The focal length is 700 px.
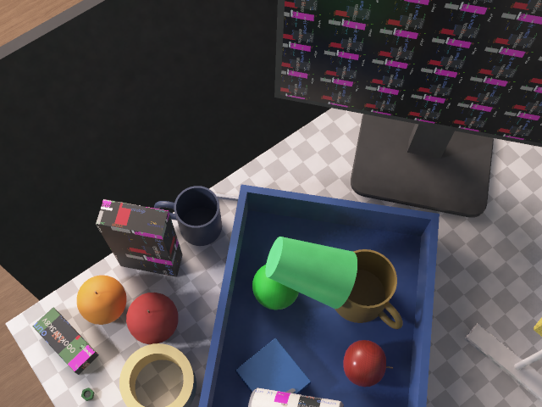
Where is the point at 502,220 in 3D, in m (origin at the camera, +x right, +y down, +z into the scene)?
(0.369, 0.026, 1.127)

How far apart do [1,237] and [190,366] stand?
0.632 meters

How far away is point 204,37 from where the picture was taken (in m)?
1.314

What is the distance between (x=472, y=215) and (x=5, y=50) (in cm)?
76.1

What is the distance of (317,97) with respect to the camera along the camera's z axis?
104.8 centimetres

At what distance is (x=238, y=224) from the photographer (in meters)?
1.037

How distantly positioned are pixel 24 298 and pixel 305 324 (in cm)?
118.5

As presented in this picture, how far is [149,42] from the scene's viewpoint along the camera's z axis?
1.218 metres

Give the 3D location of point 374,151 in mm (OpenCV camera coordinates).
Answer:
(171, -86, 1161)

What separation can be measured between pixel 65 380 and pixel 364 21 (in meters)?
0.656

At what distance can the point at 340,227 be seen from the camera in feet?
3.657

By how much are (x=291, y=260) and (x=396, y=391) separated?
0.841 feet

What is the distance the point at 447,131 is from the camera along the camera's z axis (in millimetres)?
1076

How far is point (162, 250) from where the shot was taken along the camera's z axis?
970mm

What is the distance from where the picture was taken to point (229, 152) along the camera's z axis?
178.6 cm

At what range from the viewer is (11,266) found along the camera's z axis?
1530 mm

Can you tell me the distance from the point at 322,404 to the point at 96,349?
0.353 meters

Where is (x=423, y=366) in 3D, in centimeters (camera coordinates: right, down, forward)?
(20.7, 22.2, 96.0)
